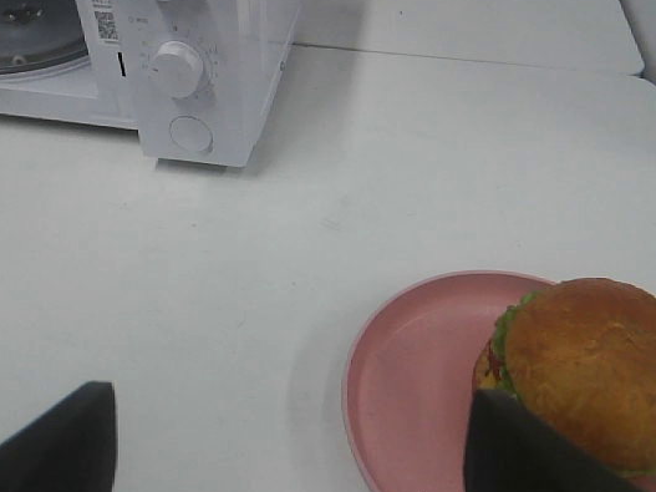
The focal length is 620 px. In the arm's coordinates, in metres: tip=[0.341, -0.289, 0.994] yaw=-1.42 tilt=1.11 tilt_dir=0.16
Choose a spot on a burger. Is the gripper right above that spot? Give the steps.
Burger: at (596, 371)
Where the gripper would land: below the picture
Offset right in the picture ≈ 0.151 m
Offset up in the picture ≈ 0.114 m
Picture right, in the arm's axes = (cos(yaw), sin(yaw)) = (cos(-1.42), sin(-1.42)) = (0.150, -0.989)
Picture up, in the arm's axes = (-sin(yaw), cos(yaw)) = (0.989, 0.150)
Move = offset right × picture right + offset up × picture up = 0.151 × (0.150, -0.989) + 0.114 × (0.989, 0.150) = (0.135, -0.132) m
Target = tip + move = (0.341, -0.289) + (0.135, -0.132) = (0.476, -0.421) m
Distance to move = √(0.135² + (-0.132)²) = 0.189 m
Lined up (within 0.02 m)? 0.189 ≥ 0.02, so no
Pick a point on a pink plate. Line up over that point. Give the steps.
Pink plate: at (422, 402)
Where the gripper would land: below the picture
Offset right in the picture ≈ 0.081 m
Offset up in the picture ≈ 0.145 m
Picture right, in the arm's axes = (cos(yaw), sin(yaw)) = (cos(-1.42), sin(-1.42)) = (0.150, -0.989)
Picture up, in the arm's axes = (-sin(yaw), cos(yaw)) = (0.989, 0.150)
Move = offset right × picture right + offset up × picture up = 0.081 × (0.150, -0.989) + 0.145 × (0.989, 0.150) = (0.156, -0.058) m
Target = tip + move = (0.341, -0.289) + (0.156, -0.058) = (0.497, -0.347) m
Distance to move = √(0.156² + (-0.058)²) = 0.166 m
Lined up before moving (within 0.02 m)? 0.166 ≥ 0.02, so no
